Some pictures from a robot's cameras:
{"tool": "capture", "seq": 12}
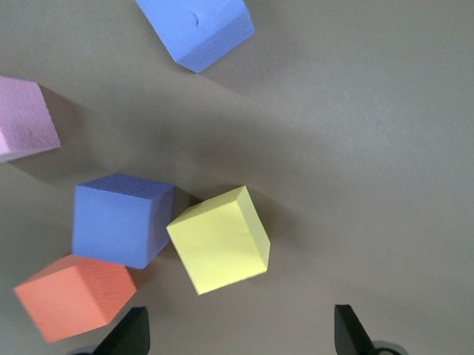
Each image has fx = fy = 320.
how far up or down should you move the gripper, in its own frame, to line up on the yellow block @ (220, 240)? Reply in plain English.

Jog 1.7 centimetres up.

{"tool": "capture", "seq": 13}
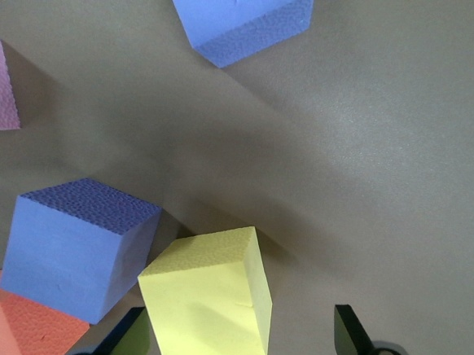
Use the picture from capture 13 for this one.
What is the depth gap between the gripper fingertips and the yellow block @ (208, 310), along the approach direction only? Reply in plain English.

Something like 0.6 centimetres.

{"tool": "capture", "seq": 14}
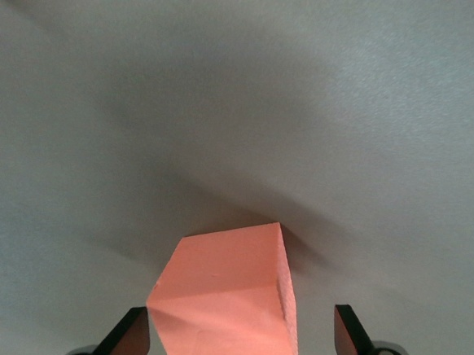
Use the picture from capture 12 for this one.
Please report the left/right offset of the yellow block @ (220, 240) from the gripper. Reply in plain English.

Maybe 2.1 centimetres to the left.

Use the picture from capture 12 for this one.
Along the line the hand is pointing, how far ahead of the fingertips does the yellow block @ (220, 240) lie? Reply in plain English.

Roughly 8.2 centimetres.

